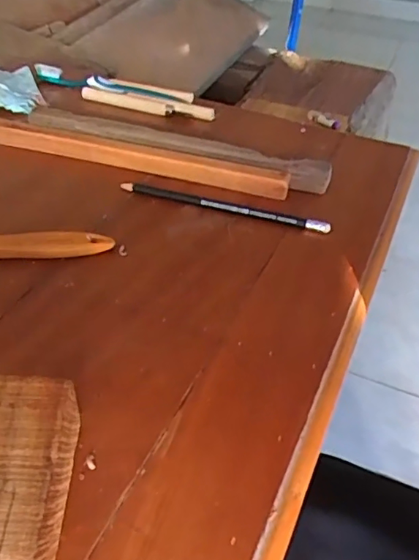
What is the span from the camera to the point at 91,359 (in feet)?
1.01

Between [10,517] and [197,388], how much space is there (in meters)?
0.13

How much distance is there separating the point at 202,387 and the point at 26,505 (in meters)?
0.13

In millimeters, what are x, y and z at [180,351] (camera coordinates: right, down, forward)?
(-18, 44, 317)

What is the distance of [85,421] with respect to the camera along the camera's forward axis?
27.1 centimetres

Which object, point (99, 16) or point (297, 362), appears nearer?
point (297, 362)

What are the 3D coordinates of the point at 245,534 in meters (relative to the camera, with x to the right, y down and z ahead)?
(0.017, 0.119, 0.234)

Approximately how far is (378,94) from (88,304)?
118.3cm

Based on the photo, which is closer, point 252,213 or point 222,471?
point 222,471

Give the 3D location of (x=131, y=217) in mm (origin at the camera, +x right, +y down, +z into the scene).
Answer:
(-64, -51, 425)

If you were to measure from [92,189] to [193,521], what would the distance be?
31.1 centimetres

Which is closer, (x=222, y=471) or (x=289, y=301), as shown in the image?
(x=222, y=471)

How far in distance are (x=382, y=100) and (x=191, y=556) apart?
1.31 m

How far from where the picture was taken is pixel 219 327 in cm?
33.4

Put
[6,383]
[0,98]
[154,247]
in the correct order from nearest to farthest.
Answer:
[6,383] < [154,247] < [0,98]

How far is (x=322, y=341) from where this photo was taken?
0.33m

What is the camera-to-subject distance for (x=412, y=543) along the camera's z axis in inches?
11.97

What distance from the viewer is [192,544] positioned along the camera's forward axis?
227 mm

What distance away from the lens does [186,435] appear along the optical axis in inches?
10.64

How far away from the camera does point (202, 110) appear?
0.57 meters

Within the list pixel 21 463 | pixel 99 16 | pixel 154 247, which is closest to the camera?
pixel 21 463

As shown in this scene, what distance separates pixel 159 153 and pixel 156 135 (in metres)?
0.02

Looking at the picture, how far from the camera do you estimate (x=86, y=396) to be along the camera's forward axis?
28.6 centimetres
